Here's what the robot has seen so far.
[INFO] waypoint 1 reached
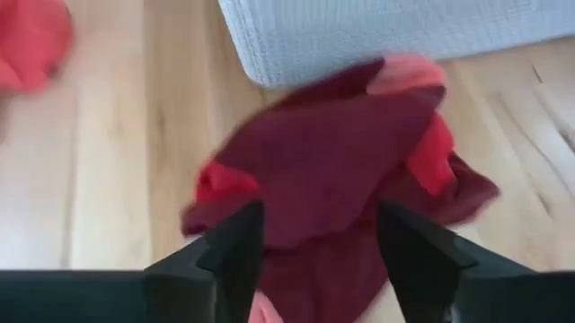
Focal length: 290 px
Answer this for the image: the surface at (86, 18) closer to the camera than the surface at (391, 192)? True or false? False.
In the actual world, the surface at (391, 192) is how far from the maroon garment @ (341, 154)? 3.2 centimetres.
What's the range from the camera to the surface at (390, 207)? 9.5 centimetres.
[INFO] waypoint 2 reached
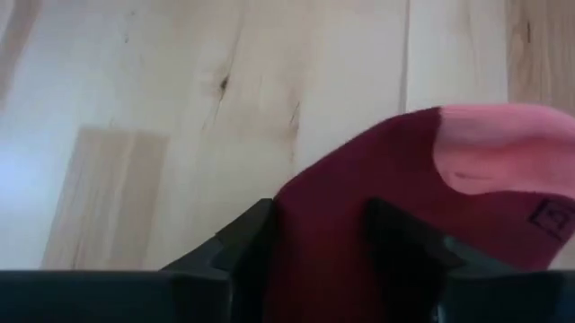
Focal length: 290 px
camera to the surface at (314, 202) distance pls 10.7 centimetres.
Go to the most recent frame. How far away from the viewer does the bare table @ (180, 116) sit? 11.3 centimetres.
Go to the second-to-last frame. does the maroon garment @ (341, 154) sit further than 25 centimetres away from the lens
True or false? False.
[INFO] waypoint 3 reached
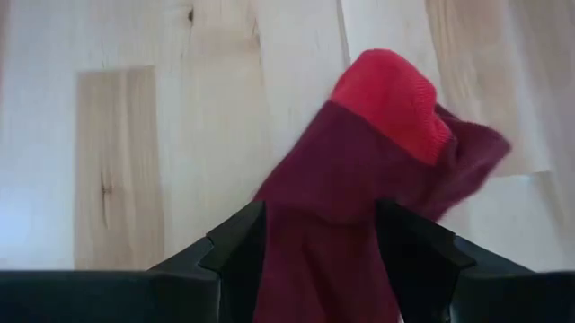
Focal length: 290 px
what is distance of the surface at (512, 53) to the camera 14.5 centimetres.
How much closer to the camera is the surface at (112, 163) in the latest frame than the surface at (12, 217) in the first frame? 3.2 centimetres.
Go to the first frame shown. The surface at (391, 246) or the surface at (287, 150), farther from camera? The surface at (287, 150).
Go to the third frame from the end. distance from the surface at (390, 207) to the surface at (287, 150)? 5.8 centimetres.
